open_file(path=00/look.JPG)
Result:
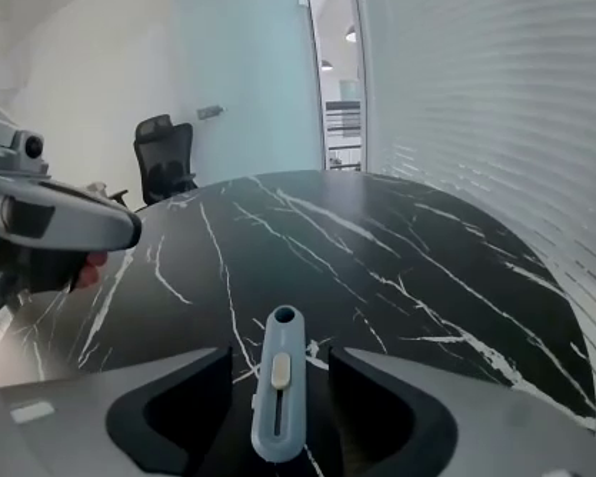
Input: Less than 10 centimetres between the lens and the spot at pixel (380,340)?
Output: Nope
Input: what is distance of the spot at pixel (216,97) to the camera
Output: 140.5 centimetres, roughly.
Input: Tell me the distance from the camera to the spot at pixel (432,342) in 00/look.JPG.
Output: It's 14.0 centimetres away.
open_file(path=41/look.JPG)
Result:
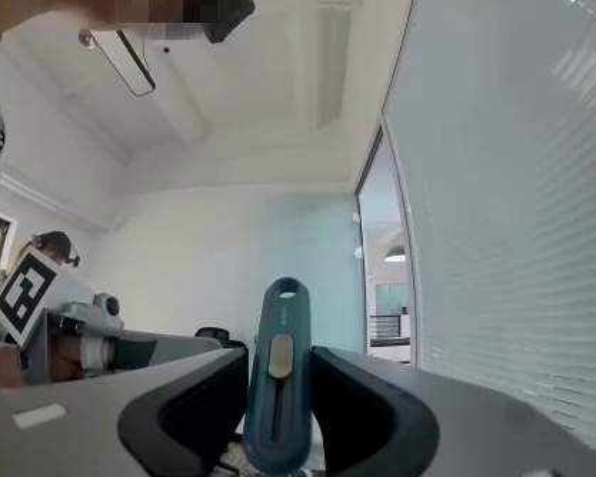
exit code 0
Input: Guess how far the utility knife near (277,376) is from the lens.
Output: The utility knife near (277,376) sits about 9.0 centimetres away.
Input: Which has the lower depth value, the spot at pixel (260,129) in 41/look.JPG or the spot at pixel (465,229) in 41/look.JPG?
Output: the spot at pixel (465,229) in 41/look.JPG
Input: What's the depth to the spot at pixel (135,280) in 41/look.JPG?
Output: Close to 197.9 centimetres.
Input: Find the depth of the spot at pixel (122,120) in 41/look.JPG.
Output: The spot at pixel (122,120) in 41/look.JPG sits about 207.3 centimetres away.
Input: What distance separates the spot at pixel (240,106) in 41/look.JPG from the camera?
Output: It's about 230.9 centimetres away.
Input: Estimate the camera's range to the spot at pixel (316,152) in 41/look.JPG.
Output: Maybe 232.2 centimetres.
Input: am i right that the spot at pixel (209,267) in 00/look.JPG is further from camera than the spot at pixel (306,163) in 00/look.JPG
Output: Nope
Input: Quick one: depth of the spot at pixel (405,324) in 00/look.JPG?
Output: It's roughly 15.8 centimetres from the lens.
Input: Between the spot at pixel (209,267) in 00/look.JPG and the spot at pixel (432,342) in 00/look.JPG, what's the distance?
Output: 24.7 centimetres
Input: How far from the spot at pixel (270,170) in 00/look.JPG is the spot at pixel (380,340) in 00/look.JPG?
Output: That's roughly 172.8 centimetres.
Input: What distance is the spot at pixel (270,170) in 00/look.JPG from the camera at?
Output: I'd estimate 172.9 centimetres.
